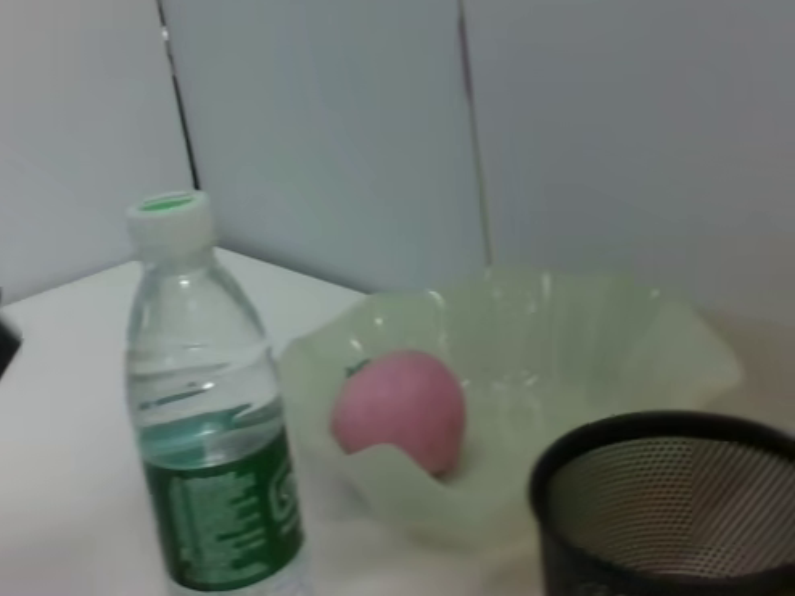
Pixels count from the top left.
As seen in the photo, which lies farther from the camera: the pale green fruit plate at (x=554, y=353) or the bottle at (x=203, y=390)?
The pale green fruit plate

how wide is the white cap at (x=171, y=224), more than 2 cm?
Yes

